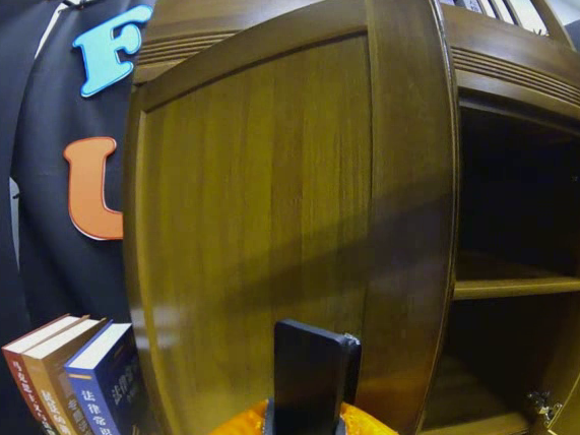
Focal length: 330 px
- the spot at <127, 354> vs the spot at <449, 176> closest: The spot at <449, 176>.
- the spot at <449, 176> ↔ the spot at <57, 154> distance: 85 cm.
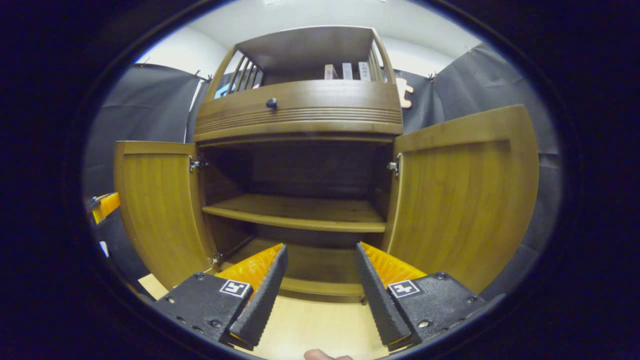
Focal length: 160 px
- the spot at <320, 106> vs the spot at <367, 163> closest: The spot at <320, 106>.
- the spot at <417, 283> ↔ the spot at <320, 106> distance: 35 cm.
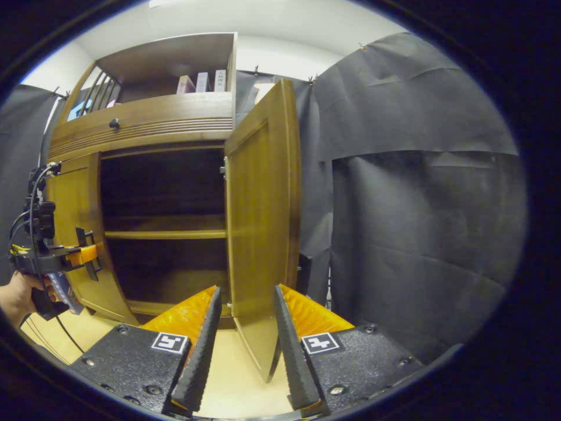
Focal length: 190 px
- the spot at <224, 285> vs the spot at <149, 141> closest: The spot at <149, 141>.
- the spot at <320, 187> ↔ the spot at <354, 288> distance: 67 cm.
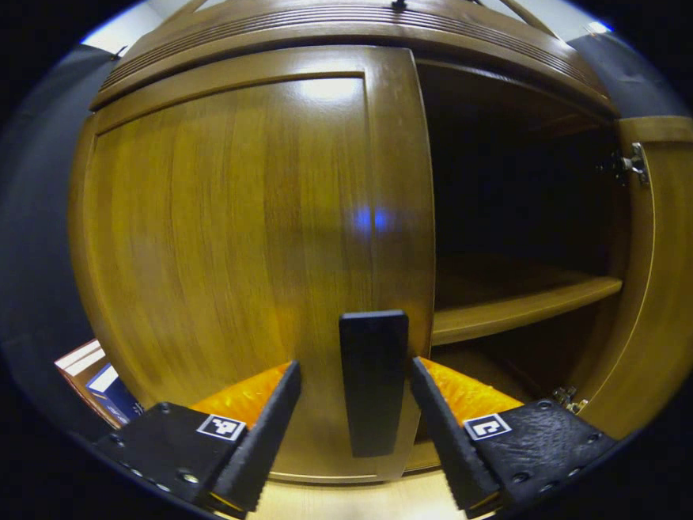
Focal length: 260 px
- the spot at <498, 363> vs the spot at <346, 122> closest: The spot at <346, 122>.
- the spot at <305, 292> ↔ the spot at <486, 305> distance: 15 cm.
